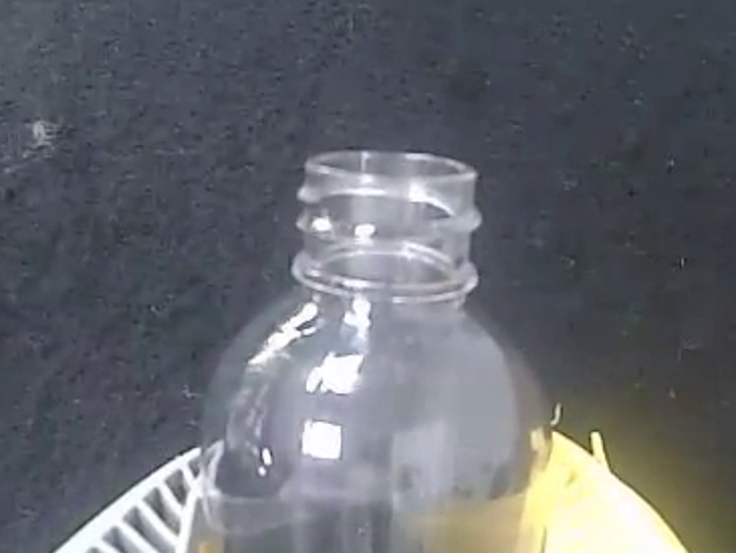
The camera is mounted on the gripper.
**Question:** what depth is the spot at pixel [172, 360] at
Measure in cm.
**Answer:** 20.7 cm

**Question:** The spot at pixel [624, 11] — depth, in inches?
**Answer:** 10.8 in

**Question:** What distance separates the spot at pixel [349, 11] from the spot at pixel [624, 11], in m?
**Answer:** 0.081 m

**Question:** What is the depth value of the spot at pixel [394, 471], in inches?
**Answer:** 4.2 in

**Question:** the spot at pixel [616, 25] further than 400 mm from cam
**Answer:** no

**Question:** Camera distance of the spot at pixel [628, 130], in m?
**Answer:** 0.248 m

